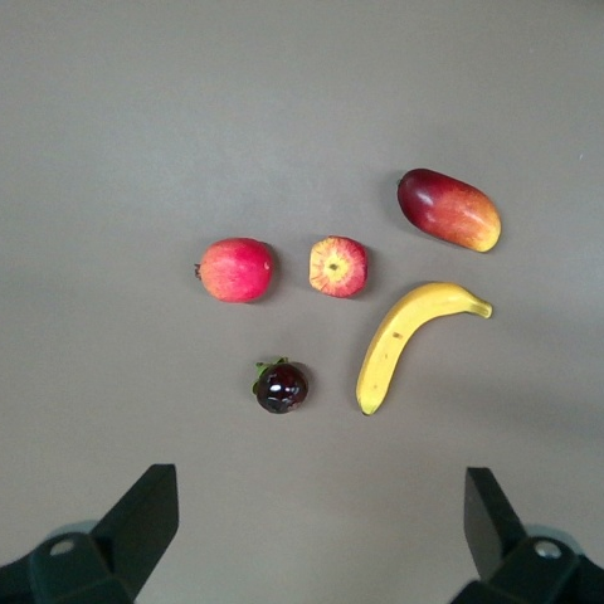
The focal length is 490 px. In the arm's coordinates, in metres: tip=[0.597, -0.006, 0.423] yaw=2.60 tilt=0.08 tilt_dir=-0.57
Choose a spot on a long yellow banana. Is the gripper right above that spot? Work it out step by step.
Long yellow banana: at (432, 301)
Where the gripper would land: (373, 328)
Gap right in the picture ≈ 0.067 m
Gap up in the picture ≈ 0.034 m
Picture right, in the arm's axes = (cos(yaw), sin(yaw)) = (cos(2.60), sin(2.60)) = (-0.857, 0.516)
Picture up, in the arm's axes = (-sin(yaw), cos(yaw)) = (-0.516, -0.857)
Move = gap right × picture right + gap up × picture up = 0.067 × (-0.857, 0.516) + 0.034 × (-0.516, -0.857) = (-0.075, 0.005) m
New position = tip + move = (0.597, -0.006) + (-0.075, 0.005) = (0.522, -0.001) m
Length of the move = √((-0.075)² + 0.005²) = 0.075 m
Lined up (within 0.02 m)? 0.075 ≥ 0.02, so no
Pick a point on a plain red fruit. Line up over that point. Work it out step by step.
Plain red fruit: at (237, 267)
Where the gripper would land: (373, 328)
Gap right in the picture ≈ -0.144 m
Gap up in the picture ≈ 0.076 m
Picture right, in the arm's axes = (cos(yaw), sin(yaw)) = (cos(2.60), sin(2.60)) = (-0.857, 0.516)
Picture up, in the arm's axes = (-sin(yaw), cos(yaw)) = (-0.516, -0.857)
Move = gap right × picture right + gap up × picture up = -0.144 × (-0.857, 0.516) + 0.076 × (-0.516, -0.857) = (0.084, -0.139) m
New position = tip + move = (0.597, -0.006) + (0.084, -0.139) = (0.681, -0.145) m
Length of the move = √(0.084² + (-0.139)²) = 0.162 m
Lined up before the move (within 0.02 m)? 0.162 ≥ 0.02, so no
